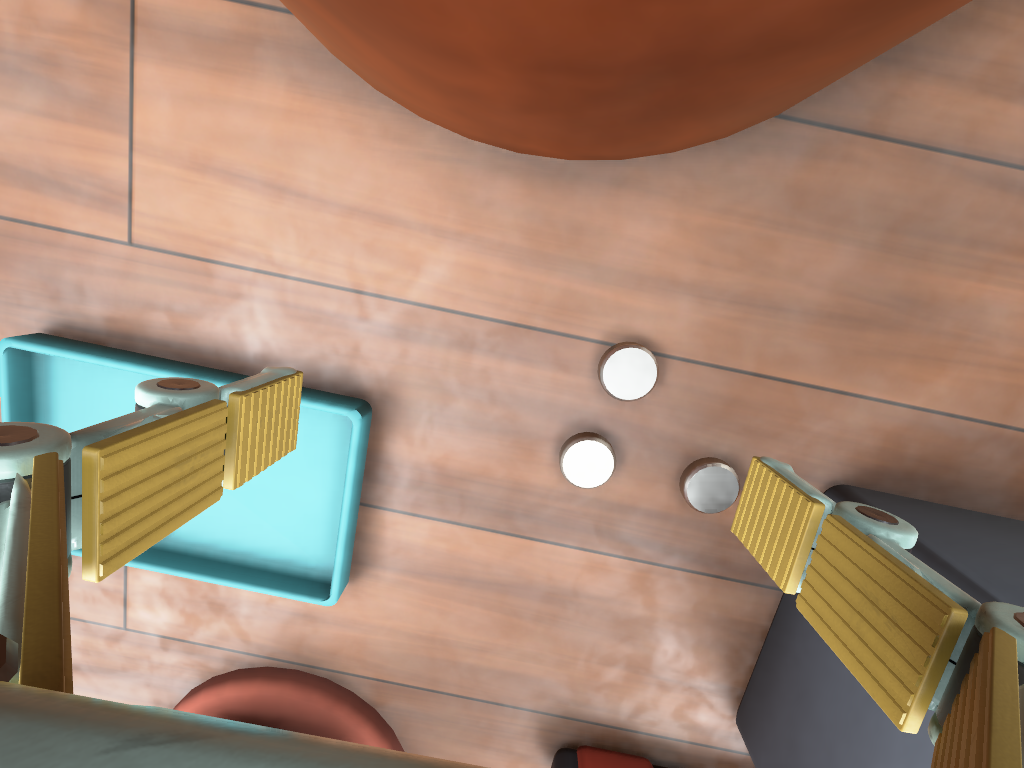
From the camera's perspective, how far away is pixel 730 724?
369mm

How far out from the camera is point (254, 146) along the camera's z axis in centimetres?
28.6

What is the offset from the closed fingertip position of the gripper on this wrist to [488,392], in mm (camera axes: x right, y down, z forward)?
(-18, -21, 117)

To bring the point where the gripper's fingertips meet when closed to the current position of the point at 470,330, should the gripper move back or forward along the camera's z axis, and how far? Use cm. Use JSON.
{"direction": "forward", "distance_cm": 10.8}

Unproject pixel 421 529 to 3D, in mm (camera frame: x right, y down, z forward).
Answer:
(-62, 99, 341)

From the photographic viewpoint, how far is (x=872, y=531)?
142 mm

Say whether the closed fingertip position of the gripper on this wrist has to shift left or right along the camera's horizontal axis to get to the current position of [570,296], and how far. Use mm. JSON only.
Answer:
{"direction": "right", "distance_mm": 31}

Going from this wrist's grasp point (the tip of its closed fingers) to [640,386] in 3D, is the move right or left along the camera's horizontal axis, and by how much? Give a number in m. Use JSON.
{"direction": "right", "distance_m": 0.073}

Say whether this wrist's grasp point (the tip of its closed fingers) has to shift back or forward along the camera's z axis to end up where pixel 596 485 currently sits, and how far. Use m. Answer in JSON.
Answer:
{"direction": "forward", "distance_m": 0.119}

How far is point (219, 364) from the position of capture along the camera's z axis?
318 mm

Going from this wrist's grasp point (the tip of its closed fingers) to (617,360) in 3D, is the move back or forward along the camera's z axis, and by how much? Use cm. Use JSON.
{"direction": "forward", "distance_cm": 9.9}

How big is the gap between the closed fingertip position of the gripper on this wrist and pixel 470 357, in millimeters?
124

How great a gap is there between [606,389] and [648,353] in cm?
3.2

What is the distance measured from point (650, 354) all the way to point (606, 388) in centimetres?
3.3

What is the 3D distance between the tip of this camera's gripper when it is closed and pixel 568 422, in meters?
0.12

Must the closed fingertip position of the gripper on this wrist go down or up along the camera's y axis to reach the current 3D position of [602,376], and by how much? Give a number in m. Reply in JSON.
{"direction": "up", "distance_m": 0.031}

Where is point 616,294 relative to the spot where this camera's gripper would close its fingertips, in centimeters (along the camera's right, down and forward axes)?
(5.9, -8.0, 10.0)

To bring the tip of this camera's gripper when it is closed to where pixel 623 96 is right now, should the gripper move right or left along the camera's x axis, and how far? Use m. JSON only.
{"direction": "right", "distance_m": 0.035}

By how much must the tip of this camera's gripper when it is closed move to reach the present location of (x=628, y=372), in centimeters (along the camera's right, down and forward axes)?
(6.6, -3.3, 10.0)

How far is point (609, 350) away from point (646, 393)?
0.03 metres
